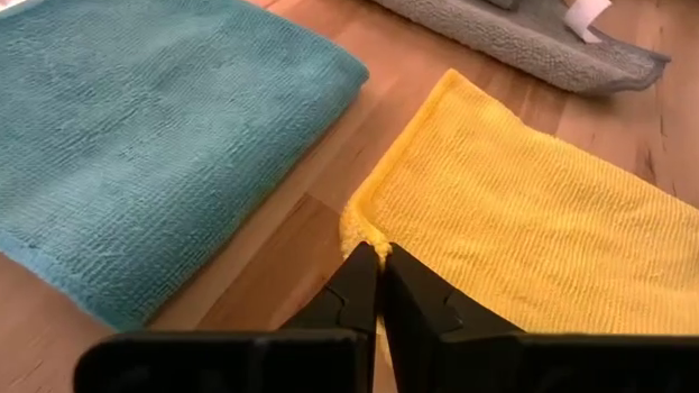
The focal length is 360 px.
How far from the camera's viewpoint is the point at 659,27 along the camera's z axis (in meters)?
0.281

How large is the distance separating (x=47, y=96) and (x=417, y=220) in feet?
0.486

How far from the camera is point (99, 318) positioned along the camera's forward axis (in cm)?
9.6

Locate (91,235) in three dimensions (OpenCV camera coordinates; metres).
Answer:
(-0.073, 0.011, 0.102)

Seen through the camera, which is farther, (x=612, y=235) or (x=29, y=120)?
(x=612, y=235)

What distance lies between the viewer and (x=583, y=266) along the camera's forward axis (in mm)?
141

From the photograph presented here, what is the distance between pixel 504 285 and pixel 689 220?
3.81 inches

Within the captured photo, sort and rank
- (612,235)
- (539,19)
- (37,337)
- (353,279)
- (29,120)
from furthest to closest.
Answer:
(539,19), (612,235), (29,120), (37,337), (353,279)

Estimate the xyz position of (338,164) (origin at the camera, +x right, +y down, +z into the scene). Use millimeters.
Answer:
(-5, -14, 158)

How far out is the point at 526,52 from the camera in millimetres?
210

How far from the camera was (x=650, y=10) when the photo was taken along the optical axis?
0.294m

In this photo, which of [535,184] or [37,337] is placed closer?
[37,337]

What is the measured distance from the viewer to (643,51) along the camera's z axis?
219 millimetres

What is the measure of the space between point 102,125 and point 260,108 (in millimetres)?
57

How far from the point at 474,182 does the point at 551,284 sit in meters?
0.050

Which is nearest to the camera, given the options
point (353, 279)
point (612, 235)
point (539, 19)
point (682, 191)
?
point (353, 279)

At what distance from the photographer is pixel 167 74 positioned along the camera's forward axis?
5.98 inches

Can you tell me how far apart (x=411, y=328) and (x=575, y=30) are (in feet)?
0.831

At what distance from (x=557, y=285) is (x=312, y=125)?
0.113 m

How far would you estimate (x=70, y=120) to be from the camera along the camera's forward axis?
0.431ft

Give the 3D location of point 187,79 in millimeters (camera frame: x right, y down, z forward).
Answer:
(-68, -49, 152)

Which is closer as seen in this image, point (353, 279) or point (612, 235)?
point (353, 279)

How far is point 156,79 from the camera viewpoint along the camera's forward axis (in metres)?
0.150
